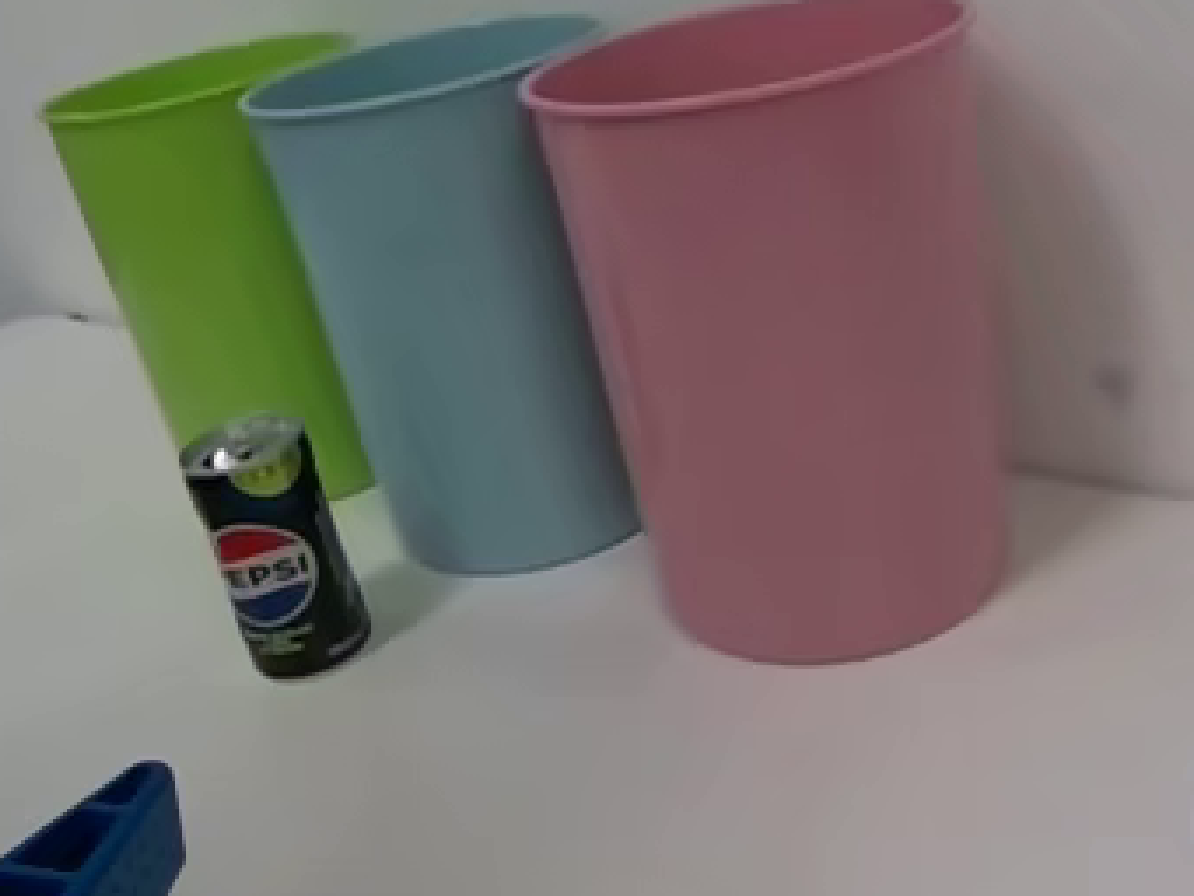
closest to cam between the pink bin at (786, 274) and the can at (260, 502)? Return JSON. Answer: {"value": "pink bin"}
